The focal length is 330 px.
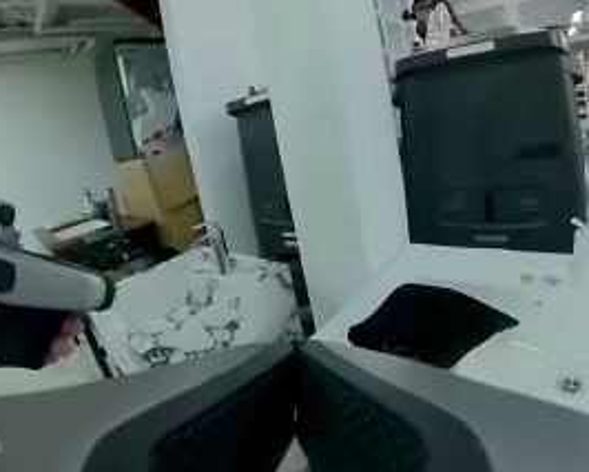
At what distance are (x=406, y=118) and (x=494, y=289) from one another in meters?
0.597

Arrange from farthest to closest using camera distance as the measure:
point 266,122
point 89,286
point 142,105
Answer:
point 142,105, point 266,122, point 89,286

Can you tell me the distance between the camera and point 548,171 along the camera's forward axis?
800 mm

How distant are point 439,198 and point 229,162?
103.9 cm

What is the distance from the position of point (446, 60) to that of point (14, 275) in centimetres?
100.5

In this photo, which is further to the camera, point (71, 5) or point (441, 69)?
point (71, 5)

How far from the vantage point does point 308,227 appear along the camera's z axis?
0.888 meters

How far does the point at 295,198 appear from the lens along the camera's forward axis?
879 millimetres

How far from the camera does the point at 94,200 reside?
80.23 inches

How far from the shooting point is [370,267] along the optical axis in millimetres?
811

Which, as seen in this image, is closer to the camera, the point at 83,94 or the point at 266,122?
the point at 266,122

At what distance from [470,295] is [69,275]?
784 mm

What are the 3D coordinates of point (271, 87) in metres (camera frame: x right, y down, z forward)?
(-0.060, -0.372, 0.788)

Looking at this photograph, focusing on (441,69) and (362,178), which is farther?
(441,69)

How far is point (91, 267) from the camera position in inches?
55.78

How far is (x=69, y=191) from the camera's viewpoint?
3.233m

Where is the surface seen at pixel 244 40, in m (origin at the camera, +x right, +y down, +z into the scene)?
(-0.275, -1.038, 1.597)

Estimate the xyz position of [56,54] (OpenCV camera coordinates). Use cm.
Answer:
(-266.6, -190.8, 290.6)

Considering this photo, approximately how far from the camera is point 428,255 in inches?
33.97

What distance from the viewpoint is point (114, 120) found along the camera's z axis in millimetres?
2227

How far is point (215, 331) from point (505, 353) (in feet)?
2.162

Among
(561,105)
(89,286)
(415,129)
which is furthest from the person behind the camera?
(415,129)

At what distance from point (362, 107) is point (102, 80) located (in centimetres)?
230.3
